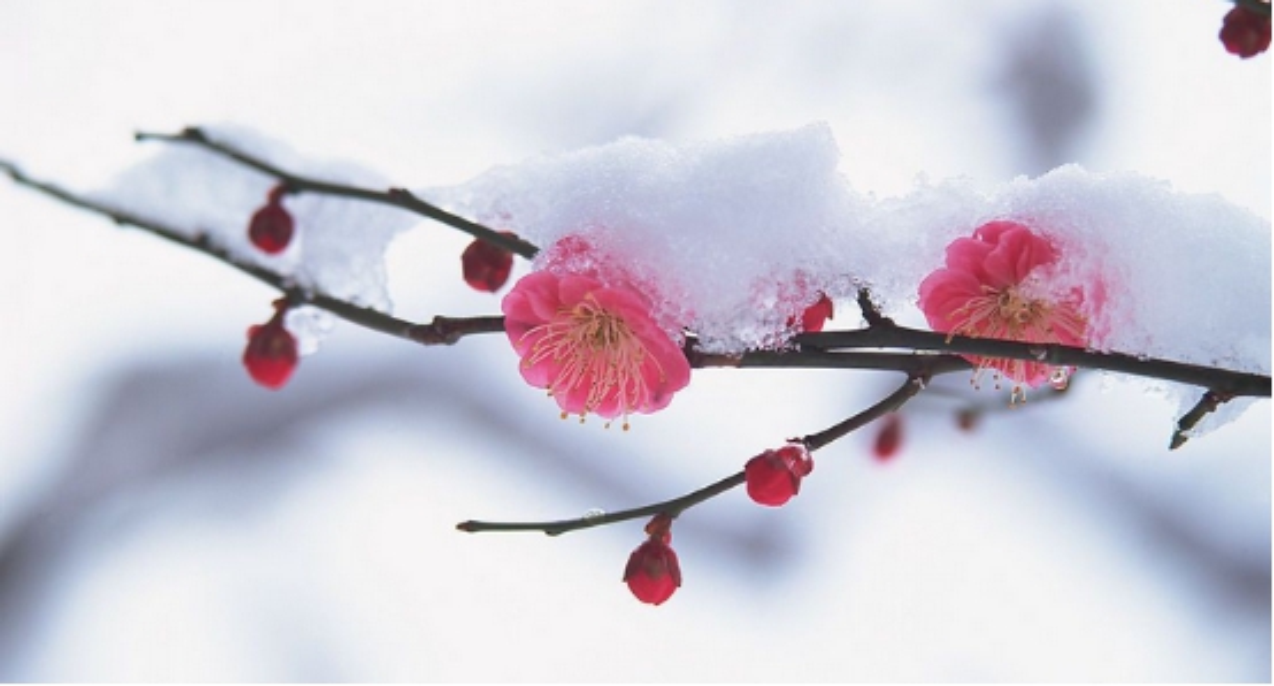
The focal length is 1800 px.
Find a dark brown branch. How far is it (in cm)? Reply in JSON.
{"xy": [810, 344], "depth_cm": 22.8}
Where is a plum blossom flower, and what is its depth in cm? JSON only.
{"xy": [592, 346], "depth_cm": 25.7}
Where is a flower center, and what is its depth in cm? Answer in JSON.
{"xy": [592, 357], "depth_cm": 25.9}
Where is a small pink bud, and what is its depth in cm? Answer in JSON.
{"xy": [654, 565], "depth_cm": 25.3}
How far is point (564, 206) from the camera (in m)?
0.239
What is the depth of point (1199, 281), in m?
0.234
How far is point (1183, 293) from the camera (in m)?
0.233
